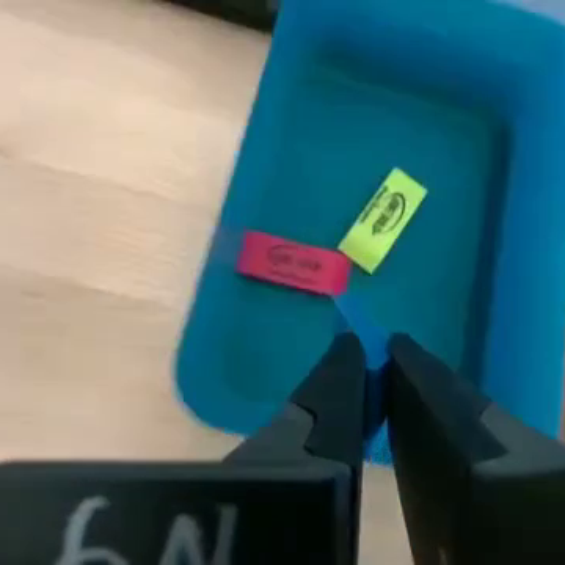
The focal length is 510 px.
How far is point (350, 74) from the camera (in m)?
0.261
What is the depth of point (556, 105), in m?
0.218
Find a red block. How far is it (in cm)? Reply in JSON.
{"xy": [306, 267], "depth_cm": 23.1}
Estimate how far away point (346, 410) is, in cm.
7.5
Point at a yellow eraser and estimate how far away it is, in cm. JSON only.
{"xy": [393, 204], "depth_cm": 24.8}
